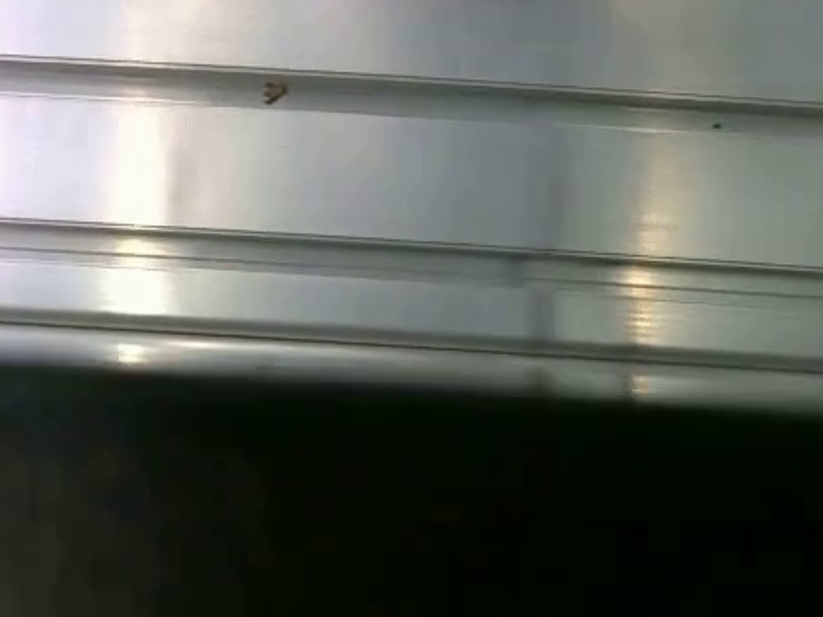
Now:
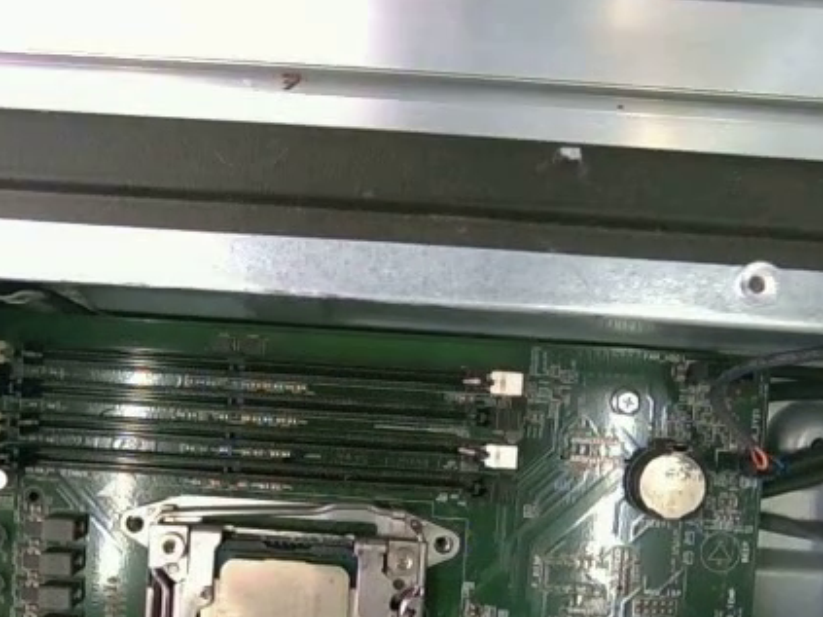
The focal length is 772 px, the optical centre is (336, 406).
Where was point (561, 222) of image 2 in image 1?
moved
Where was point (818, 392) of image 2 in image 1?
out of view
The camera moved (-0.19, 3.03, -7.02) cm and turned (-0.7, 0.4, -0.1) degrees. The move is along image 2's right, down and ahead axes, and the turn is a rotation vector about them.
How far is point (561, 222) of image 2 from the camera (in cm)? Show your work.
In image 1: it moved, so can't triangulate
Estimated depth ≈ 8.6 cm
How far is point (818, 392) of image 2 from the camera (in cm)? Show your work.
In image 1: out of view, so can't triangulate
Estimated depth ≈ 25.2 cm
